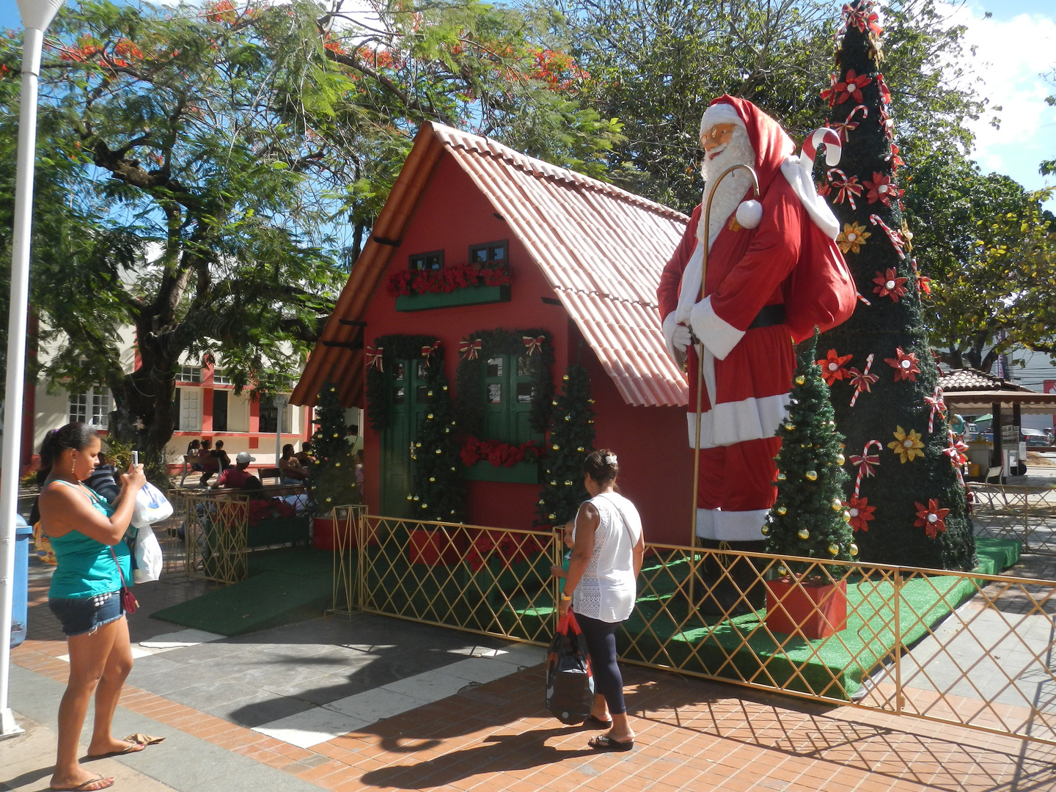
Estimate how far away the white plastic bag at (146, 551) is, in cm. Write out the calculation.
Endpoints: (147, 525), (147, 582)
Actual span: about 35.1 cm
Apparent span = 582 - 525 = 57 px
Focal length: about 830 px
Distance = focal length * actual span / apparent span = 830 * 35.1 / 57 = 511.1 cm
